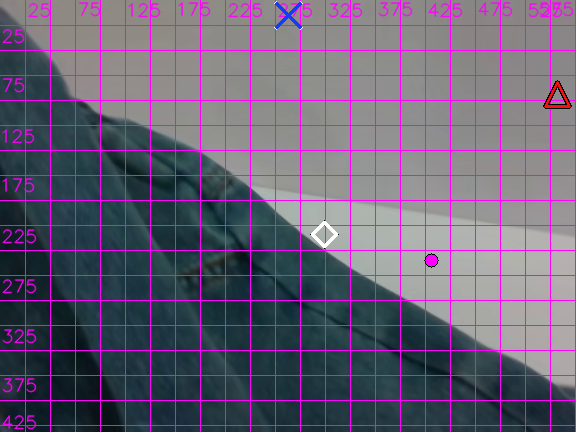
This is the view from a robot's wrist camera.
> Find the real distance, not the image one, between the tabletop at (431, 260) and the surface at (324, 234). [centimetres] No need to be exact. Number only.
8
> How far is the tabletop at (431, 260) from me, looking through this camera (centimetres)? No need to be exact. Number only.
35
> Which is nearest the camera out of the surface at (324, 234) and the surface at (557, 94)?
surface at (557, 94)
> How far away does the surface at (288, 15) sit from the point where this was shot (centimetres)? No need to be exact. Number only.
35
